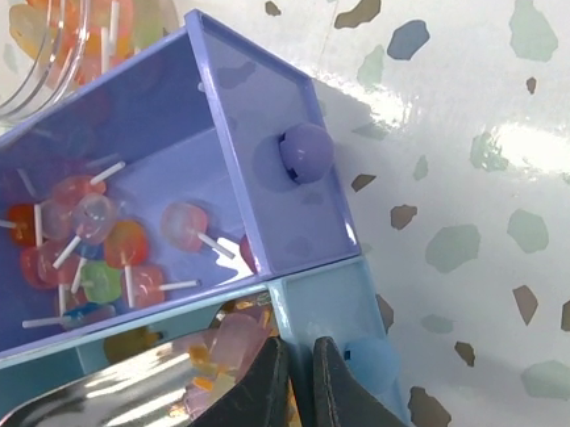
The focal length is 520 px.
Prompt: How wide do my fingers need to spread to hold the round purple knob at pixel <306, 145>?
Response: About 0.7 inches

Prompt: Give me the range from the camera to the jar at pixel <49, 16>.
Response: About 8.1 inches

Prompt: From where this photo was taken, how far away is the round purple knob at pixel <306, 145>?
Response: About 6.1 inches

